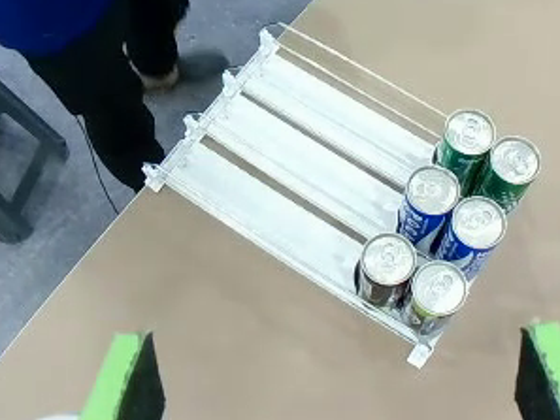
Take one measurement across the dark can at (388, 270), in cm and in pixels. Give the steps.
Actual size ≈ 4.9 cm
Opposite edges: (358, 259), (408, 277)
Size in the image = √((408 - 358)² + (277 - 259)²) = 53 px
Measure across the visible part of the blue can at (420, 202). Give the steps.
Actual size ≈ 4.6 cm
Opposite edges: (404, 194), (447, 217)
Size in the image = √((447 - 404)² + (217 - 194)²) = 49 px
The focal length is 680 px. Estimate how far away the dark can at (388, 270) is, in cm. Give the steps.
Depth = focal length × actual size / size in the image = 680 × 4.9 / 53 = 62.9 cm
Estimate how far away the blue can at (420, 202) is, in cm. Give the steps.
Depth = focal length × actual size / size in the image = 680 × 4.6 / 49 = 63.8 cm
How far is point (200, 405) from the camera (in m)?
0.673
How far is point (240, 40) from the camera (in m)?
1.876
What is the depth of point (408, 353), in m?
0.702
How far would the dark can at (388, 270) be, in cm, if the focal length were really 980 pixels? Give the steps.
Depth = focal length × actual size / size in the image = 980 × 4.9 / 53 = 90.6 cm
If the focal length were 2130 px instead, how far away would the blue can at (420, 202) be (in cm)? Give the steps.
Depth = focal length × actual size / size in the image = 2130 × 4.6 / 49 = 200.0 cm
